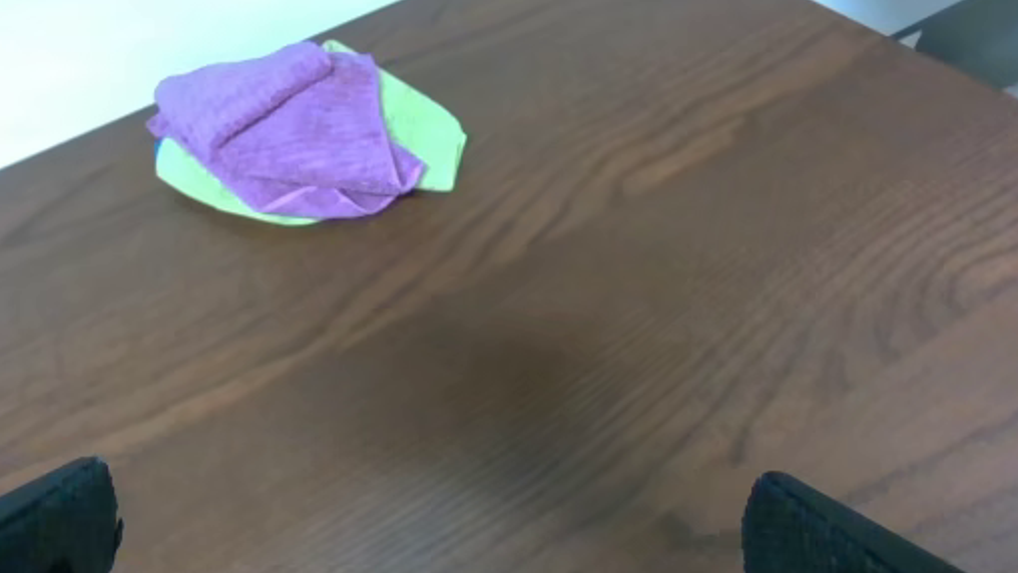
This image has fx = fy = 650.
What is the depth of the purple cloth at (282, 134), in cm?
48.5
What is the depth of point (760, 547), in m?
0.091
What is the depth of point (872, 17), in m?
1.158
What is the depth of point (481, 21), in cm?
61.5
